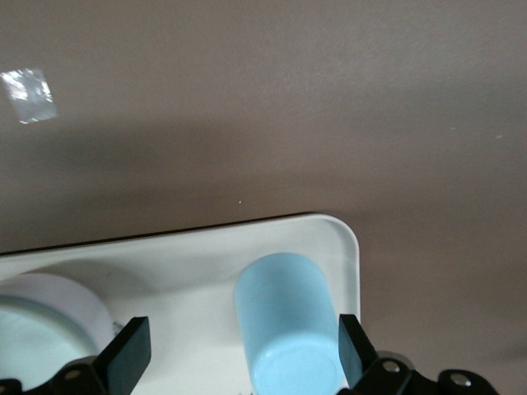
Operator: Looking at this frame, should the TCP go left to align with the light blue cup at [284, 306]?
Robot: No
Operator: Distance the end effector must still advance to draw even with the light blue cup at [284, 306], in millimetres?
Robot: Around 32 mm to go.
